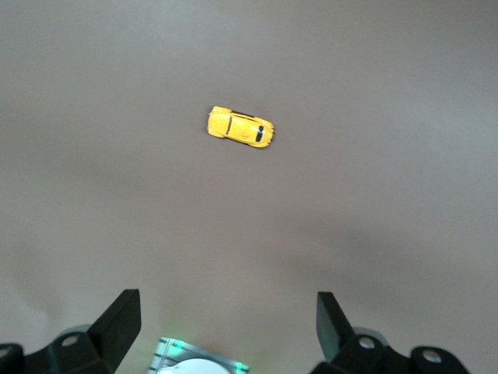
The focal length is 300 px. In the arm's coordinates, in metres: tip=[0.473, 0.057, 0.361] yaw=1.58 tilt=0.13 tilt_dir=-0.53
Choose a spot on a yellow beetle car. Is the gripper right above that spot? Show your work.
Yellow beetle car: pixel (243, 128)
Where the gripper would land: (256, 174)
Error right in the image: about -0.020 m
Error up in the image: about 0.080 m
Image right, in the arm's axes = (cos(yaw), sin(yaw)) = (cos(1.58), sin(1.58)) = (-0.009, 1.000)
Image up, in the arm's axes = (-sin(yaw), cos(yaw)) = (-1.000, -0.009)
Move = error right * image right + error up * image up = -0.020 * (-0.009, 1.000) + 0.080 * (-1.000, -0.009) = (-0.080, -0.021) m
Goal = tip + move = (0.473, 0.057) + (-0.080, -0.021) = (0.393, 0.036) m
Length of the move = sqrt((-0.080)^2 + (-0.021)^2) = 0.083 m
Lined up (within 0.02 m)? 0.083 >= 0.02, so no
